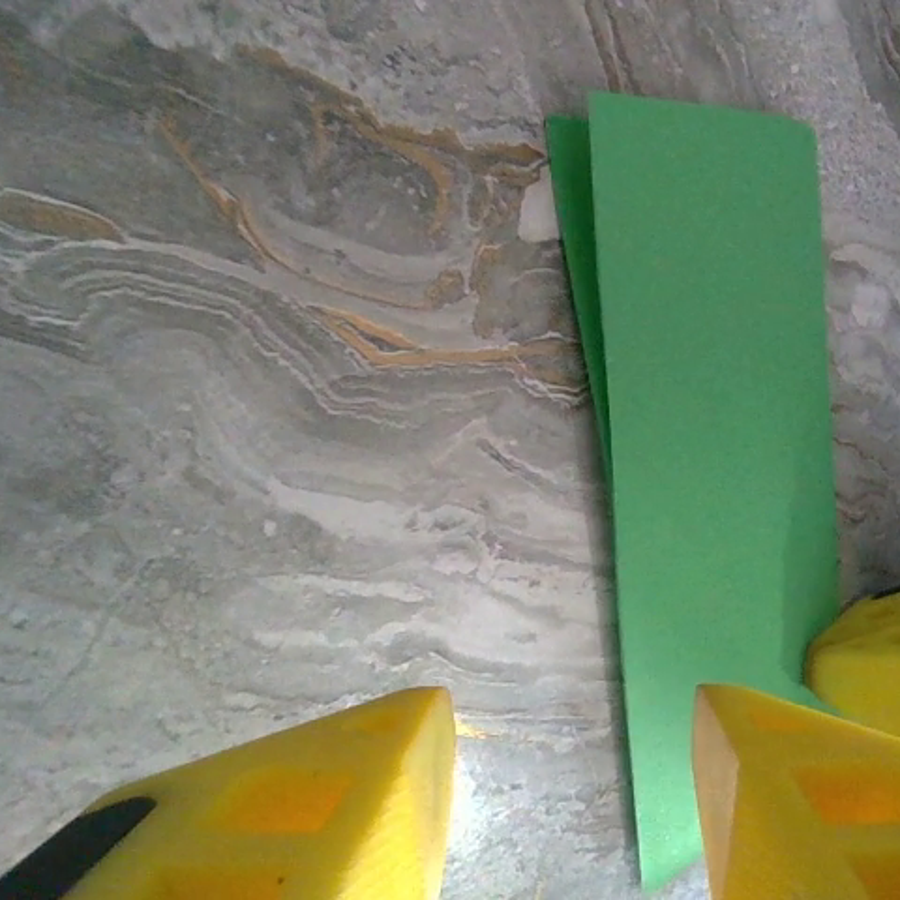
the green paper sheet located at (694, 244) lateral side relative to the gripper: right
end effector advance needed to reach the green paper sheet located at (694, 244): 12 centimeters
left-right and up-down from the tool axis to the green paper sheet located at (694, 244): right: 3 centimeters / up: 4 centimeters
